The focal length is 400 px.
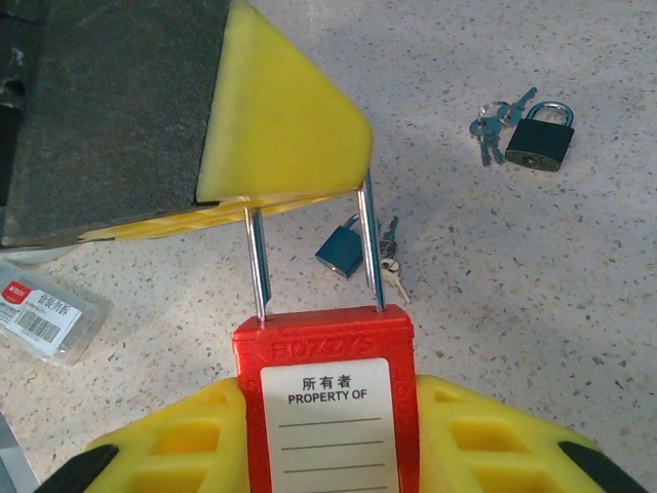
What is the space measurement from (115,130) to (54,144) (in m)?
0.010

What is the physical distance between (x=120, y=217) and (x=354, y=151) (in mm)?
47

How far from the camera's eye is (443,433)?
2.59 inches

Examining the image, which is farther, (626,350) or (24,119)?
(626,350)

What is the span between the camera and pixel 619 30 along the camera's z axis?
280mm

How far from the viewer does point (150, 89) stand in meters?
0.066

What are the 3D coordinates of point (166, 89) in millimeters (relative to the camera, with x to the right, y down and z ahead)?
(-27, -27, 66)

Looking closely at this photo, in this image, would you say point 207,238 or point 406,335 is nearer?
point 406,335

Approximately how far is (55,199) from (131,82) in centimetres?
2.3

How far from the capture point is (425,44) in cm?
32.3

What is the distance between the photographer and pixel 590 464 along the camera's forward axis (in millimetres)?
57

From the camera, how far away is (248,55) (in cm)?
6.7

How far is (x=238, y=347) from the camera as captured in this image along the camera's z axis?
8.3cm

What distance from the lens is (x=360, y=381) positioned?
0.081 m

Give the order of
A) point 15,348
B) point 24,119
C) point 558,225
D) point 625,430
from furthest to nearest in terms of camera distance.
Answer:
point 15,348, point 558,225, point 625,430, point 24,119

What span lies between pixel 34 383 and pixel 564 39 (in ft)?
1.416

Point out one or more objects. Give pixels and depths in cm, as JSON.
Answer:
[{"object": "red padlock", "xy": [325, 344], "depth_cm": 8.2}, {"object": "keys", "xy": [393, 276], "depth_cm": 22.9}]

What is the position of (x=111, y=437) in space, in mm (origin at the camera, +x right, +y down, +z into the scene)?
(-36, 31, 66)
